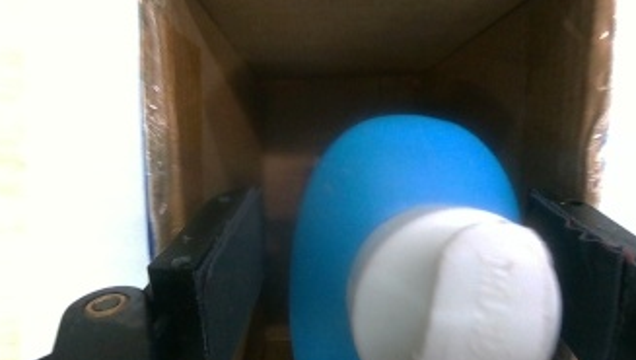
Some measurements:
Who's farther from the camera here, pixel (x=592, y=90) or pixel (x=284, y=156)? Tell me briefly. Pixel (x=284, y=156) sits farther back.
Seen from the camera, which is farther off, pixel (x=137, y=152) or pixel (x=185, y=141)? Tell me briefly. Pixel (x=137, y=152) is more distant.
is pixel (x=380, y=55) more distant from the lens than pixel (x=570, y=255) Yes.
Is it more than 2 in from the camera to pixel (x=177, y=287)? Yes.
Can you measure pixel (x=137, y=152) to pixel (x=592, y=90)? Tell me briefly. approx 9 in
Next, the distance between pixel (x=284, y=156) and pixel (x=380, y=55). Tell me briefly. Roughly 4 in.
